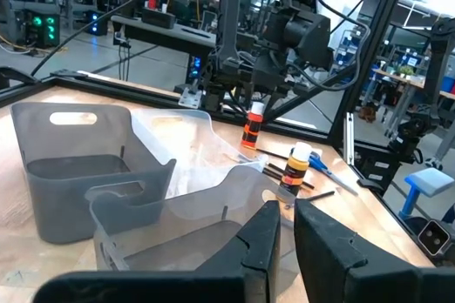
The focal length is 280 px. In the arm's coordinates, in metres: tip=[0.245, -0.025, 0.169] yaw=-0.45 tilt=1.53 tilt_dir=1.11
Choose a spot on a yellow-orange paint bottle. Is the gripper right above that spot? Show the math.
Yellow-orange paint bottle: at (298, 160)
Going straight down, the gripper lands: below the image
Offset right in the image ≈ 0.076 m
Offset up in the image ≈ 0.318 m
Image right, in the arm's axes = (cos(yaw), sin(yaw)) = (cos(-0.45), sin(-0.45)) = (0.900, -0.435)
Image up, in the arm's axes = (-sin(yaw), cos(yaw)) = (0.435, 0.900)
Move = offset right · image right + offset up · image up = 0.076 · (0.900, -0.435) + 0.318 · (0.435, 0.900) = (0.207, 0.253) m
Target = tip + move = (0.245, -0.025) + (0.207, 0.253) = (0.452, 0.228) m
Length of the move = √(0.207² + 0.253²) = 0.327 m
Lined up (within 0.02 m)? 0.327 ≥ 0.02, so no
